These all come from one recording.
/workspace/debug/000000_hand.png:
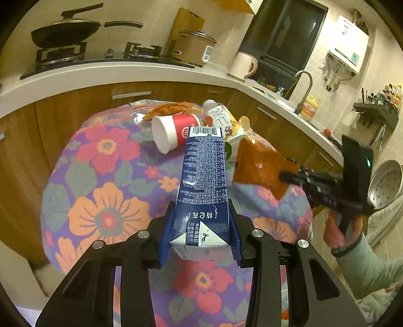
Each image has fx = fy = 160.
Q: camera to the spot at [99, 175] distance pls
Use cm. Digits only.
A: 20.0
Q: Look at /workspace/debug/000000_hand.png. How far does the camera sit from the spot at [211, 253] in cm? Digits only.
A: 9.2
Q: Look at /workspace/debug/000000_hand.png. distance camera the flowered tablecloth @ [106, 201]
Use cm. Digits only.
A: 17.7
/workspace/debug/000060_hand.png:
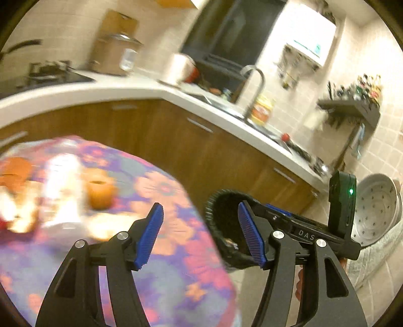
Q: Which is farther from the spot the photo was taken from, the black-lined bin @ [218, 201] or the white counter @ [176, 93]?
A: white counter
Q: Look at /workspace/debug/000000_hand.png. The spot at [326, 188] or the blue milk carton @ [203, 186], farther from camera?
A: spot at [326, 188]
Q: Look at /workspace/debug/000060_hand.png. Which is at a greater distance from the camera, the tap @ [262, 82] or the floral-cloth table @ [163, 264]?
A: tap
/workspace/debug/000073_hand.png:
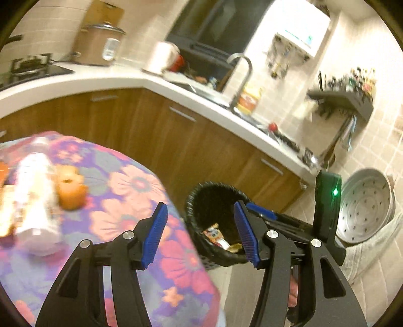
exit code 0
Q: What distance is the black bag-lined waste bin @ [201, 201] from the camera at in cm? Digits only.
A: 49.8
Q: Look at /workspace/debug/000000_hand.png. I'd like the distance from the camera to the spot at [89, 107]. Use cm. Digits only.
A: 31.1
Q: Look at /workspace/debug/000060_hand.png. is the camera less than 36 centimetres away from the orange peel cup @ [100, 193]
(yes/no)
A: yes
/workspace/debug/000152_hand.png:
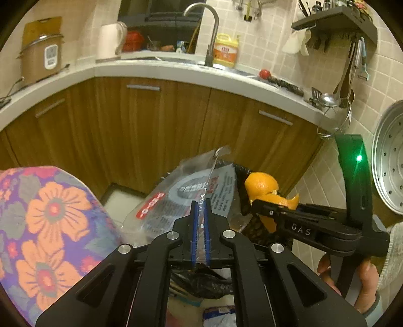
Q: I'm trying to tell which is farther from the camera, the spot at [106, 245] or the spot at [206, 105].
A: spot at [206, 105]
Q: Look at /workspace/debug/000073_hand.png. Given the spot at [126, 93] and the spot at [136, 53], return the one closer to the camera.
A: spot at [126, 93]
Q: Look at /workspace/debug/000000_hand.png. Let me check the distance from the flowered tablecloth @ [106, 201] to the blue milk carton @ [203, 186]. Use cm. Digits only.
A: 15.0
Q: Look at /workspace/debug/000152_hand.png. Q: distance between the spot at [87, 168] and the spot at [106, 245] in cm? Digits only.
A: 70.0
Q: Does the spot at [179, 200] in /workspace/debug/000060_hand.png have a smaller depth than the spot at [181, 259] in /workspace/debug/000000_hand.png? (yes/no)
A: no
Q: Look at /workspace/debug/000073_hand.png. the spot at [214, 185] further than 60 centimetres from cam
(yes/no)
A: no
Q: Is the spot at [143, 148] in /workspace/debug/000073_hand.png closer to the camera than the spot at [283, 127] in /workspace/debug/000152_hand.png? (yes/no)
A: no
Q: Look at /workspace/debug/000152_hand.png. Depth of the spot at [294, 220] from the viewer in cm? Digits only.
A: 10.8
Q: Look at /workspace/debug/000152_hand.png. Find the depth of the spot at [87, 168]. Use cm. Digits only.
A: 63.3
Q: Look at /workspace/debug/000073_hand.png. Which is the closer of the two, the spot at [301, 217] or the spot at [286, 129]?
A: spot at [301, 217]
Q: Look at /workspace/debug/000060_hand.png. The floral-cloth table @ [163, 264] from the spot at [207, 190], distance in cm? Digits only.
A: 70.5
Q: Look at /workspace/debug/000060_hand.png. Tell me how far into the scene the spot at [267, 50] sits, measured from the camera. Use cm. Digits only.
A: 90.5
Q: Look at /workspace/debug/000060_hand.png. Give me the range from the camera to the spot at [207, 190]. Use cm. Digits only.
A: 88.5
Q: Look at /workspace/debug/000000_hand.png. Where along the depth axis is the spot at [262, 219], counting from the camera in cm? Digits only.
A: 24.9
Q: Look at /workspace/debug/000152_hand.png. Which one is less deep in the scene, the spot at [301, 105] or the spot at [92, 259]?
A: spot at [92, 259]
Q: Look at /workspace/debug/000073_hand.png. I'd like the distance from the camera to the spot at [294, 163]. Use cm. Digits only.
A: 65.2
